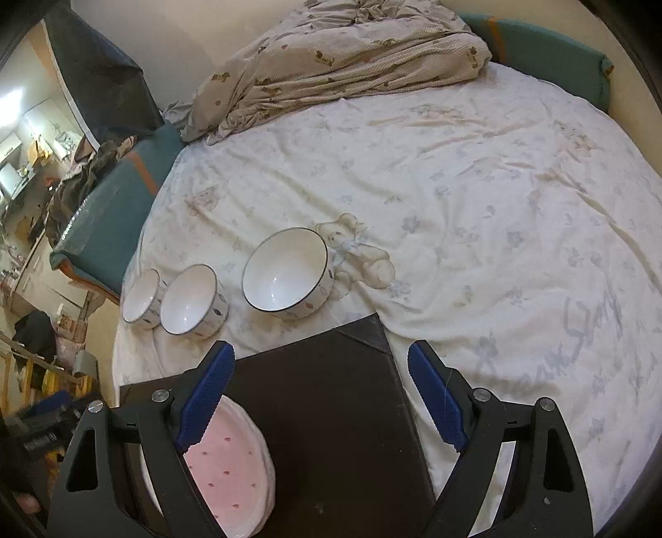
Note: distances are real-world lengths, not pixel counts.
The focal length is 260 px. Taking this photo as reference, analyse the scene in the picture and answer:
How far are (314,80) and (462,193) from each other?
648mm

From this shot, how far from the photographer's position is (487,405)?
0.062 m

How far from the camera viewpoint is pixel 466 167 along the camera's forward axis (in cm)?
32.0

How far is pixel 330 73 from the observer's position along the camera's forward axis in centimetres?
62.7

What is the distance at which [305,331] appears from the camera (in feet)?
0.971

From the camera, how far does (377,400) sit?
224 millimetres

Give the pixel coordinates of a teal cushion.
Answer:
[104,215]

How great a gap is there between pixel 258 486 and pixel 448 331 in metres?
0.241

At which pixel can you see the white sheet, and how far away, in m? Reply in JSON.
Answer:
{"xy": [497, 207], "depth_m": 0.265}

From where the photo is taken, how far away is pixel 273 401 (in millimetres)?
258

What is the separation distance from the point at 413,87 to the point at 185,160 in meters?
0.888

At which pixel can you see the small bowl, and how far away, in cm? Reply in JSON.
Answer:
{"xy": [141, 298], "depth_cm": 38.2}

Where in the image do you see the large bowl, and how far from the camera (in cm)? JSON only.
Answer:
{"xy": [288, 273], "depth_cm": 34.6}

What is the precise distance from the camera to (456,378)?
0.255ft

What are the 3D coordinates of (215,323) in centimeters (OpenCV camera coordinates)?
(-14.3, 6.5, 32.4)

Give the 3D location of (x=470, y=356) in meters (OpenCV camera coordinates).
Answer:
(0.133, 0.072, 0.191)

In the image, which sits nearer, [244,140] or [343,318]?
[343,318]

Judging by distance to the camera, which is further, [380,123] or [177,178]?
[177,178]

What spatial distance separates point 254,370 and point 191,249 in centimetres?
30.3

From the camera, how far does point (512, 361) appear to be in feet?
0.552

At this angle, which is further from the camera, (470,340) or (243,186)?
(243,186)
